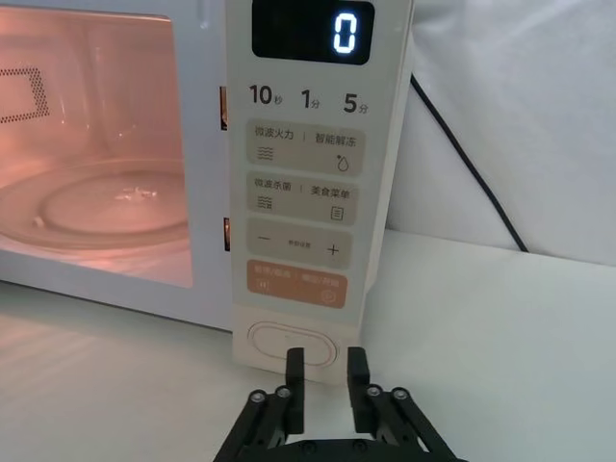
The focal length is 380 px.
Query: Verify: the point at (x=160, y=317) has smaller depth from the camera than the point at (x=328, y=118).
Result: no
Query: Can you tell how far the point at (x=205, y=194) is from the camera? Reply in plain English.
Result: The estimated depth of the point at (x=205, y=194) from the camera is 0.20 m.
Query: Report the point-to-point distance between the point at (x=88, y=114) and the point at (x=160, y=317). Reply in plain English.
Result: Between the point at (x=88, y=114) and the point at (x=160, y=317), the distance is 0.36 m.
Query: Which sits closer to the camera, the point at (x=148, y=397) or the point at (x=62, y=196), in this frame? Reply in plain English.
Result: Out of the point at (x=148, y=397) and the point at (x=62, y=196), closest to the camera is the point at (x=148, y=397).
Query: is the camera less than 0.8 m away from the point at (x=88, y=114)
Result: yes
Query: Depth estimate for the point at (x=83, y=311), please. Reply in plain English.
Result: The point at (x=83, y=311) sits 0.31 m from the camera.
